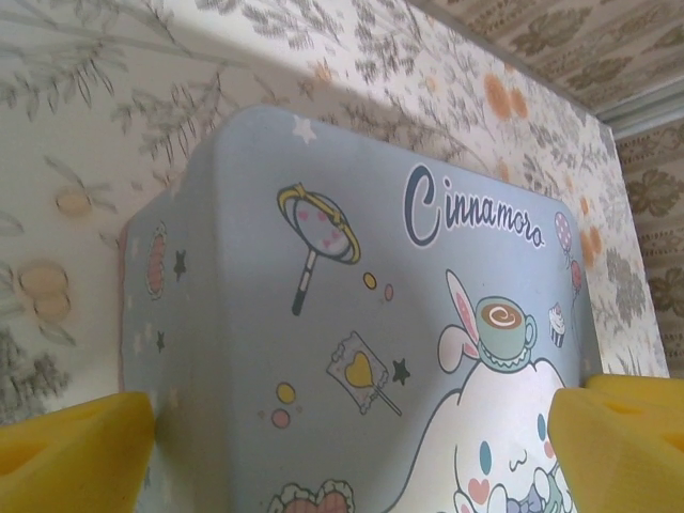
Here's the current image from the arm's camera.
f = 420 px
Of the lid at (353,321) and the spot at (610,192), which lies nearer to the camera? Answer: The lid at (353,321).
Depth to the spot at (490,470), please. Answer: Approximately 10.7 centimeters.
Please compute the straight-line distance between the spot at (610,192) and the lid at (353,321). Answer: Approximately 54.1 centimeters.
Let me know the depth of the spot at (504,425). Answer: Approximately 11.6 centimeters.
What is the true 3D distance from the spot at (302,414) to the spot at (244,476)? Answer: Approximately 1.4 centimeters.
Please compare the spot at (302,414) and the spot at (375,216) and say which is nearer to the camera. Answer: The spot at (302,414).
The spot at (244,476) — depth? Answer: Approximately 6.5 centimeters.
